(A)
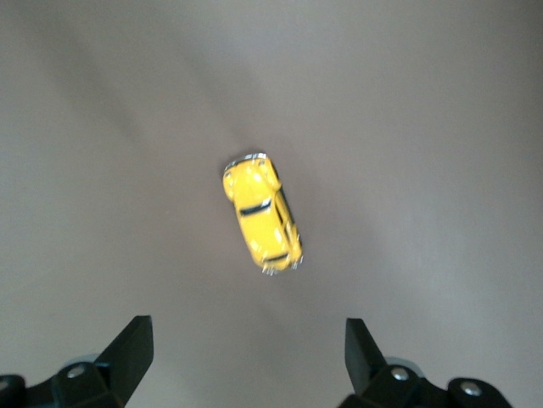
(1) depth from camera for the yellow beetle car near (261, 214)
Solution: Approximately 27.7 cm
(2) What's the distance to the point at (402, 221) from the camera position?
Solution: Approximately 29.8 cm
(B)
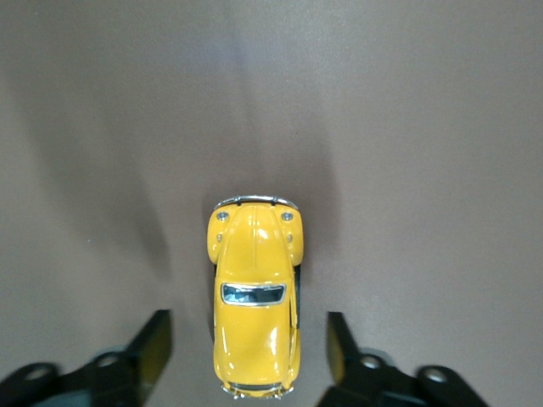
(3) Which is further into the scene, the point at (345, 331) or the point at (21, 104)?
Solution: The point at (21, 104)
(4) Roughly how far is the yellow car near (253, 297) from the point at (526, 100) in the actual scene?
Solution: Approximately 16.0 cm
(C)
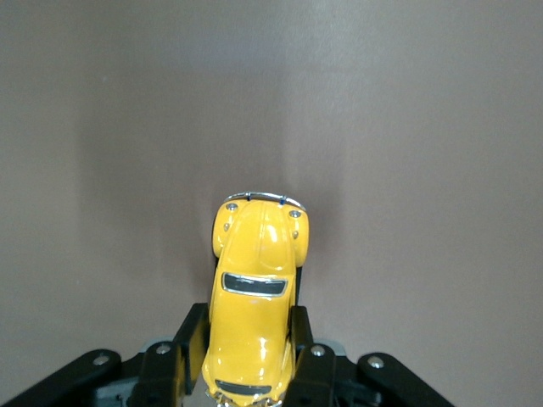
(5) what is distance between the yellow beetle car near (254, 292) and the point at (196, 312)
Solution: Approximately 2.8 cm
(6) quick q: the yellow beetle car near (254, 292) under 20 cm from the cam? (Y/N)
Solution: Y
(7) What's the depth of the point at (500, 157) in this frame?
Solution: Approximately 16.9 cm
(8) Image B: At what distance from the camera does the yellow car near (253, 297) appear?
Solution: Approximately 14.6 cm
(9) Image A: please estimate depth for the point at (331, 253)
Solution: Approximately 31.4 cm
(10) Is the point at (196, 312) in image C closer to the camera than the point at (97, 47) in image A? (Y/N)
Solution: Y
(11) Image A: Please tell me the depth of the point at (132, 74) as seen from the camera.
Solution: Approximately 27.4 cm
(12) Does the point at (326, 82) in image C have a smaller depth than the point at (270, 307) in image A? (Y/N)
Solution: Y
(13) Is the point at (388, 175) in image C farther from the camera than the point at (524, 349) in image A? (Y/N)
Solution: N
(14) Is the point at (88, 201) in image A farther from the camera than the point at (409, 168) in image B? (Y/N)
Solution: Y
